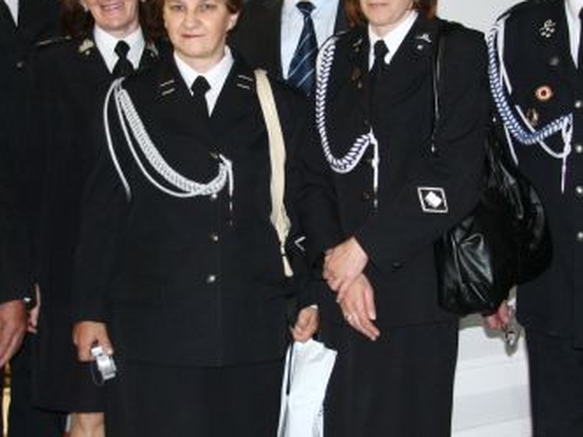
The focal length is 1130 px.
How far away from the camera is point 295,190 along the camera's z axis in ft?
8.68

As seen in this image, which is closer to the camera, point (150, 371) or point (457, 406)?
point (150, 371)

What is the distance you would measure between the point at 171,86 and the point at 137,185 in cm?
24

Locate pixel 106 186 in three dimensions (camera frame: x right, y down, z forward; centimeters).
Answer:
(-43, -7, 266)

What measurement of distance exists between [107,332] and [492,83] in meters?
1.10

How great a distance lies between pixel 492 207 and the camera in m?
2.50

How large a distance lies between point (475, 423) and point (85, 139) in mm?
1923

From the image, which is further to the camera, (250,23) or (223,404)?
(250,23)

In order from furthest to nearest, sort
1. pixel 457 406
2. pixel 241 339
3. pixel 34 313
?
pixel 457 406 → pixel 34 313 → pixel 241 339

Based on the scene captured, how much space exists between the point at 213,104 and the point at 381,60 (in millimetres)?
411

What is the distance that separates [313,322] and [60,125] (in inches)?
34.0

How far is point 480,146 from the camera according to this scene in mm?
2479

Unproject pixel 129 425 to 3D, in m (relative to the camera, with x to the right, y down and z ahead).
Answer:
(-0.38, 0.48, 2.66)

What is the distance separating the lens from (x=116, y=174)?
265cm

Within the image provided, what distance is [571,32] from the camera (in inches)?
106

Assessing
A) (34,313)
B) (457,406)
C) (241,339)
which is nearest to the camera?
(241,339)

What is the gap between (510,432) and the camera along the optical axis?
4.20 metres

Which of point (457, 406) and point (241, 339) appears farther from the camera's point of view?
point (457, 406)

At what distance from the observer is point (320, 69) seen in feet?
8.78

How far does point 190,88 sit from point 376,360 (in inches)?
29.8

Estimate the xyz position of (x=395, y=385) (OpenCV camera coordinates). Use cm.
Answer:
(23, 37, 248)

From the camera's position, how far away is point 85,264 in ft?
8.78

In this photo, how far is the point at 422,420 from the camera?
2.50 meters
